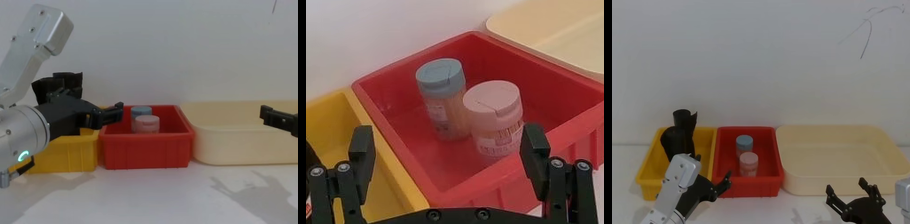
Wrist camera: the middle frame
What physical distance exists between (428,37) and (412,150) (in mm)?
159

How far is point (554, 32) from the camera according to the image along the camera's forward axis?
544 millimetres

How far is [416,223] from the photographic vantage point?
11.9cm

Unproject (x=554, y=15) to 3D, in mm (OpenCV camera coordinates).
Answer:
(151, -147, 533)

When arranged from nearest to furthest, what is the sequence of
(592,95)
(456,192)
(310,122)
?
(456,192) → (592,95) → (310,122)

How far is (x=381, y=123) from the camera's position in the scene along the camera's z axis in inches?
12.59

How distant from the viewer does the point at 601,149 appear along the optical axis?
30.2 centimetres

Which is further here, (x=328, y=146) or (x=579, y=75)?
(x=328, y=146)

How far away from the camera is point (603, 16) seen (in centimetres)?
57.0

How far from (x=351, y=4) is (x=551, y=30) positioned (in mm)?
307

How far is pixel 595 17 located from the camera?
56.7 cm

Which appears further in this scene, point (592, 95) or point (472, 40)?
point (472, 40)

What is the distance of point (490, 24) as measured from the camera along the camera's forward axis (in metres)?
0.479

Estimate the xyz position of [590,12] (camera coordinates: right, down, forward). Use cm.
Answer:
(21.8, -15.9, 56.2)

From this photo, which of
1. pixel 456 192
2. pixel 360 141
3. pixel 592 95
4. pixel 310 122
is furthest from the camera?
pixel 310 122

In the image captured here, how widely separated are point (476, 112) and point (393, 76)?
0.176 metres

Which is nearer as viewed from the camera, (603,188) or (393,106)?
(603,188)

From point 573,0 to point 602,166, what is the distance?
31.1 cm

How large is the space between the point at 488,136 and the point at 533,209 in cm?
6.9

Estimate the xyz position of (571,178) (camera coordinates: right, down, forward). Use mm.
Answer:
(51, 29, 154)

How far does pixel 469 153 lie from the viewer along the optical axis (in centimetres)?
36.4

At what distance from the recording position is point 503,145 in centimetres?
29.6

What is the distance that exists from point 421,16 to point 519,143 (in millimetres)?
228
